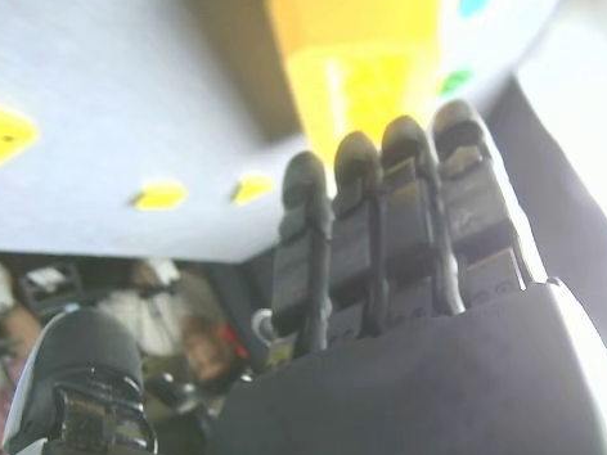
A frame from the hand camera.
Query: Point (522, 45) or point (211, 178), farther from camera?
Result: point (522, 45)
Query: Report the depth value at point (179, 205).
Result: 43.8 cm
Query: Quick one: depth of point (237, 223)?
Result: 57.0 cm
Query: Does the camera see point (248, 229) at a greater distance than point (3, 189)? True or false?
Result: true
Query: how about point (79, 217), is it farther than 50 cm from the camera
True or false?
Result: false
